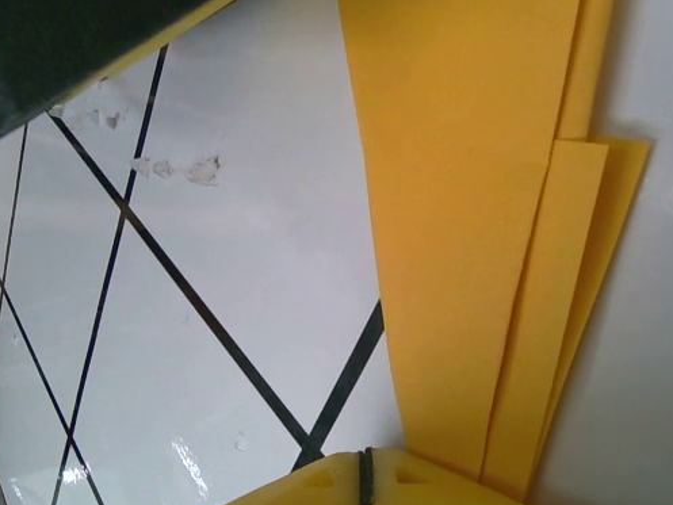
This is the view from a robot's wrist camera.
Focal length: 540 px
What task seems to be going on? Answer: Possibly handling folded yellow paper
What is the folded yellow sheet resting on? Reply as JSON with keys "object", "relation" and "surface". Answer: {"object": "folded yellow sheet", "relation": "on", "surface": "white surface with black lines"}
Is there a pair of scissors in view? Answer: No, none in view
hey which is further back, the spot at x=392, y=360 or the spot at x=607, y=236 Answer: The spot at x=392, y=360
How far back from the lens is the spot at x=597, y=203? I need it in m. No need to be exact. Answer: About 0.07 m
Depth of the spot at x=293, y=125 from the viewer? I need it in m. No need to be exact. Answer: About 0.11 m
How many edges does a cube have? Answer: 12 edges
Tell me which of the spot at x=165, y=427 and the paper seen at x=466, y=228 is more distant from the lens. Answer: The spot at x=165, y=427
